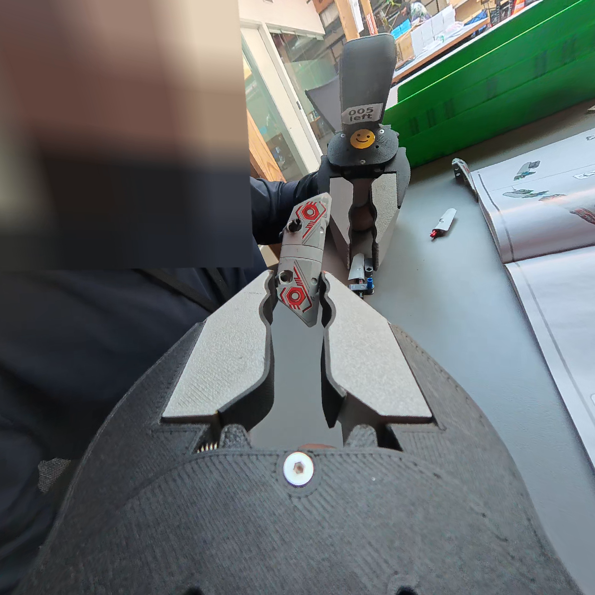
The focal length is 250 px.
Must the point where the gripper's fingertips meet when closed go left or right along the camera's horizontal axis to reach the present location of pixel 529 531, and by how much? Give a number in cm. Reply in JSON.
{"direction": "right", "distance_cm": 4.2}

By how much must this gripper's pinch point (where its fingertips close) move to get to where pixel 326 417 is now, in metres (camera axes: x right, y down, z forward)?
(0.020, 0.094, 0.013)

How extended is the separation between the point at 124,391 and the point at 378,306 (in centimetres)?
27.6

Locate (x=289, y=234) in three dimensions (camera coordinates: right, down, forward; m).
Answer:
(-0.005, -0.037, 0.147)

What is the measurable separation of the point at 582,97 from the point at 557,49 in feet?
0.228

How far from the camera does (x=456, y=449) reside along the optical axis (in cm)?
5.7

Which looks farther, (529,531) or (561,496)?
(561,496)

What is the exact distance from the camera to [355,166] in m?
0.262

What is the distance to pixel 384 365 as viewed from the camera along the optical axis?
77mm

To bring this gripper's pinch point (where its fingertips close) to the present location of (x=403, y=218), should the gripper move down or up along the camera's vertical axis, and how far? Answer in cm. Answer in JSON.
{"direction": "up", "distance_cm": 8.8}

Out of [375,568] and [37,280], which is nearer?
[375,568]

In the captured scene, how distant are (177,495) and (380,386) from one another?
0.053 meters

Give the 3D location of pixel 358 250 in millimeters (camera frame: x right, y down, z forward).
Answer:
(79, -61, 323)

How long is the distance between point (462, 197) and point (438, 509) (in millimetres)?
339

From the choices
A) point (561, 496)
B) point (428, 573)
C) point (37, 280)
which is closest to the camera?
point (428, 573)

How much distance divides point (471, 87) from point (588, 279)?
0.320 meters

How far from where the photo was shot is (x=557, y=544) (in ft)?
0.307

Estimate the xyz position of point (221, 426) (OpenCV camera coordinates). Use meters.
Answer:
(-0.019, 0.033, 0.064)

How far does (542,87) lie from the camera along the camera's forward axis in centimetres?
30.7

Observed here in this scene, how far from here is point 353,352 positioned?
3.22 inches

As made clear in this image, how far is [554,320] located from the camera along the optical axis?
0.477 feet

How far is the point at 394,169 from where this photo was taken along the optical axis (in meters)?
0.257

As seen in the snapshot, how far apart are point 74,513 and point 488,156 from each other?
0.468 metres

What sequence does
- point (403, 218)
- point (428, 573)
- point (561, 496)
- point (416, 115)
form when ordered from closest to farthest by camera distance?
point (428, 573) < point (561, 496) < point (403, 218) < point (416, 115)

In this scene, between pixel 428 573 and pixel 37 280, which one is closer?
pixel 428 573

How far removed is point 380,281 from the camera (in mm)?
256

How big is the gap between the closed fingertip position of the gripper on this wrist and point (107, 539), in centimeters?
12.8
